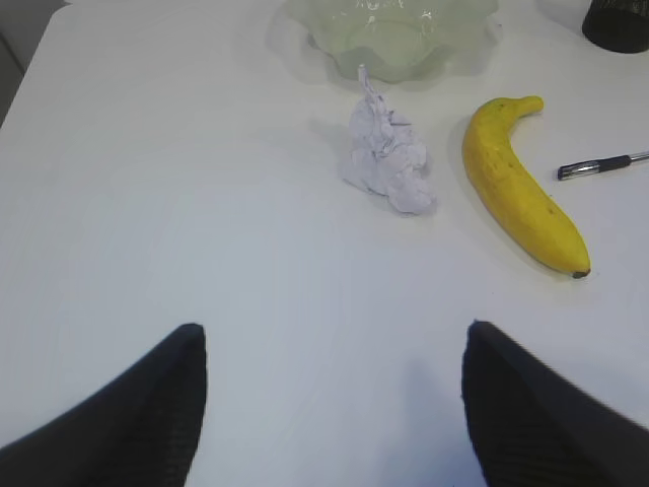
How far off is the plate at [390, 36] from whoever took this picture? Report lengths in inches. -> 22.6 in
Depth ordering question: the spot at pixel [391, 146] in front of the spot at pixel [294, 124] relative to the camera? -> yes
Length of the straight line joining the plate at [390, 36] and the pen holder at [619, 25]? Report lengths in inches. -> 9.4 in
what is distance of the spot at pixel [310, 109] to the camera
Report lengths in inches. -> 20.0 in
For this image, determine the depth of the pen holder at [619, 25]. Report lengths in inches. -> 21.0 in
Distance between the spot at pixel [121, 245] and the spot at pixel [82, 163] please
Report lengths in inches. -> 4.3 in
What's the depth of the spot at pixel [368, 431] in this frame? Report lengths in inches. -> 12.5 in
Camera distance of the spot at pixel [121, 245]? Report lengths in inches. -> 16.1 in
